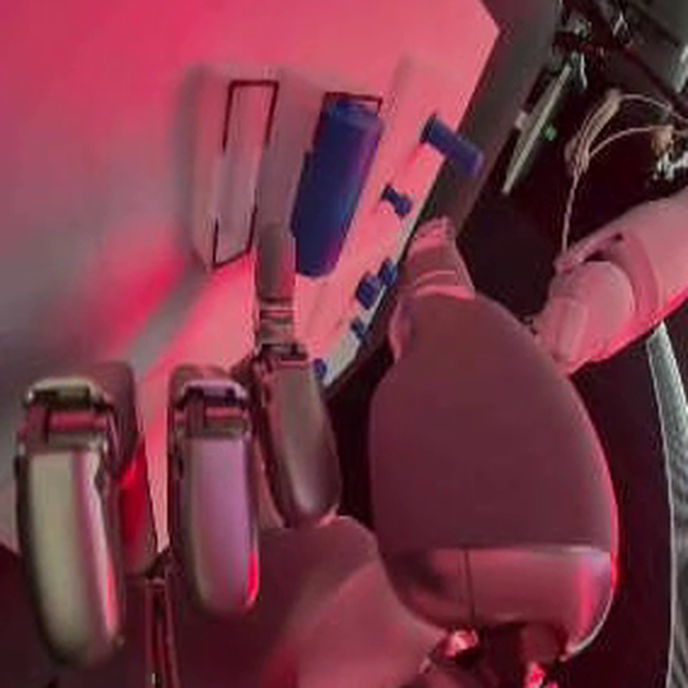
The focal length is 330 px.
Operator: Would a 1 centimeter slot accommodate the thick blue cylinder near column 333, row 178 widthwise?
Robot: No.
